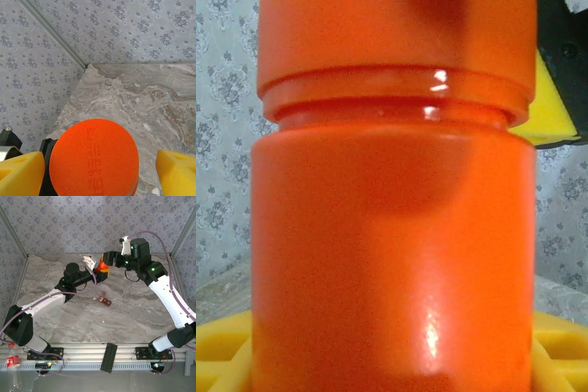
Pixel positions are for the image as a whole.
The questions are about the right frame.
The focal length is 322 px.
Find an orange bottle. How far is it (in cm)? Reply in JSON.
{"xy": [391, 245], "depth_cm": 4.8}
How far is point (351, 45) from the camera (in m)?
0.05
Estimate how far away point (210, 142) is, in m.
0.48
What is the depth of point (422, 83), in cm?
5.0
